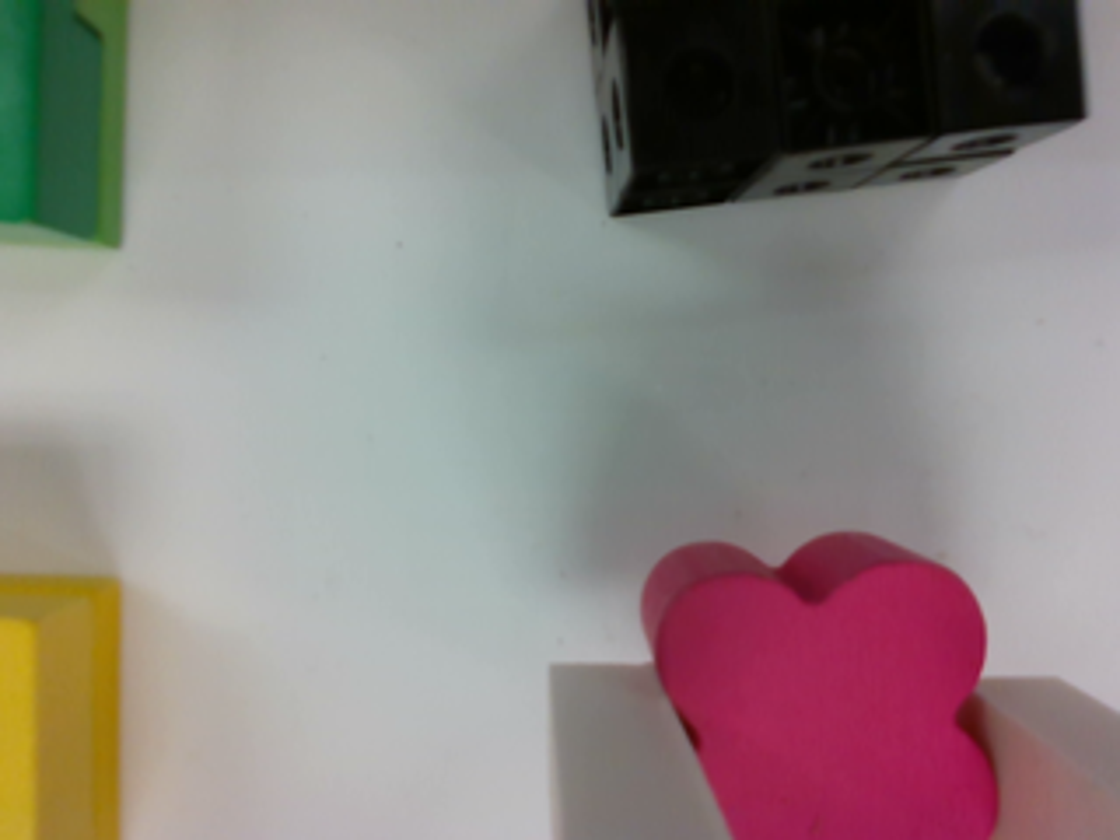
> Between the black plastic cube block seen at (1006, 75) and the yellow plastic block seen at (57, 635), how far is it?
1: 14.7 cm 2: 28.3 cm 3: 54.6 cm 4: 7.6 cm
1: 14.7 cm
